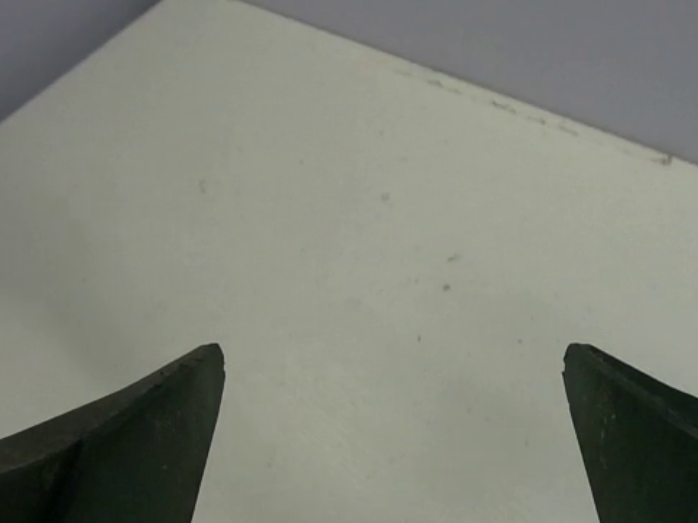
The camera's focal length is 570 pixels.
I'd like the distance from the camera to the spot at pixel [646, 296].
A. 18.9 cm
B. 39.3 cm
B
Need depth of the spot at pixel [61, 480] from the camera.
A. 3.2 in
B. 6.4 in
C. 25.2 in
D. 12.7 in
A
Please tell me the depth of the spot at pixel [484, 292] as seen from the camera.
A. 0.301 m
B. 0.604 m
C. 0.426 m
C
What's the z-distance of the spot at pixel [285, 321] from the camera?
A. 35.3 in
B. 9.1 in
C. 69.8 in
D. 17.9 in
D
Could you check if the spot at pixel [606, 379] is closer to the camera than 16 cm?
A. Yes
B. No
A
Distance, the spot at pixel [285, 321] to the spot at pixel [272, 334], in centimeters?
1.4 cm
